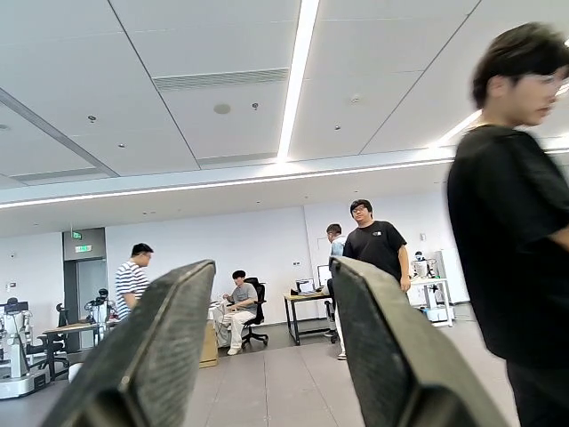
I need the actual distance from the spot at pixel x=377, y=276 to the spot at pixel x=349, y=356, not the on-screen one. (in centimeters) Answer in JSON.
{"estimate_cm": 2.6}
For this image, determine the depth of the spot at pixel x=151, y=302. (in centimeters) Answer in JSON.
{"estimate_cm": 6.9}
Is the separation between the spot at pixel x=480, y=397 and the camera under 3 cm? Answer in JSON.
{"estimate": false}
